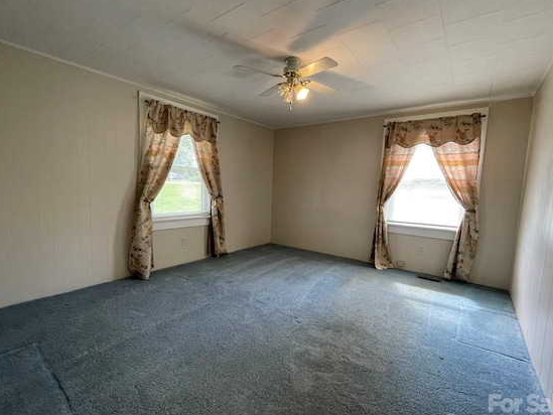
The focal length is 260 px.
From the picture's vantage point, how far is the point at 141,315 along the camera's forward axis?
92.3 inches

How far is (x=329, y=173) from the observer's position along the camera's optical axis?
4.61 metres

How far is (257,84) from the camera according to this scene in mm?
2979

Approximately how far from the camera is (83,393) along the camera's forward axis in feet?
4.79

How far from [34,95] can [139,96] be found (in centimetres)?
101

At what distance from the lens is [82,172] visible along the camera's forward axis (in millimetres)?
2762

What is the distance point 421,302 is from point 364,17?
2742 millimetres

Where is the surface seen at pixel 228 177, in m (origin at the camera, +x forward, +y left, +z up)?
(4.45, 0.84, 0.51)

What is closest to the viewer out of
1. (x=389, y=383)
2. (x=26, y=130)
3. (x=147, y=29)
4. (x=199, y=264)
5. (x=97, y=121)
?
(x=389, y=383)

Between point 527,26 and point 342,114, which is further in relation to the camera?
point 342,114

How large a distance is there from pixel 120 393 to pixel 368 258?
373cm

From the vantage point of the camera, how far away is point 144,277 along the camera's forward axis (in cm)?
314

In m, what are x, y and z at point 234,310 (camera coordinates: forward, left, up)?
(2.52, 0.42, -1.02)

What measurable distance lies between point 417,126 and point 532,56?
4.83 ft

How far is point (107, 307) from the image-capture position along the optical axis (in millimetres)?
2446

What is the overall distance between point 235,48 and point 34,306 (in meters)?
3.00

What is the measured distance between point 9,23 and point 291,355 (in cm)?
332

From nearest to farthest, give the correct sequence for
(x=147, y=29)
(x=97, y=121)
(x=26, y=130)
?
1. (x=147, y=29)
2. (x=26, y=130)
3. (x=97, y=121)

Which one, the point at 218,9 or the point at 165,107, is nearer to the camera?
the point at 218,9

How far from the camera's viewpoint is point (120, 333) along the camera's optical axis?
80.9 inches

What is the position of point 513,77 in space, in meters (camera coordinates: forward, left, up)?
(2.68, -2.38, 1.31)

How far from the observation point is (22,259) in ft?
7.89

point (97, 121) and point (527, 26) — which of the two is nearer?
point (527, 26)
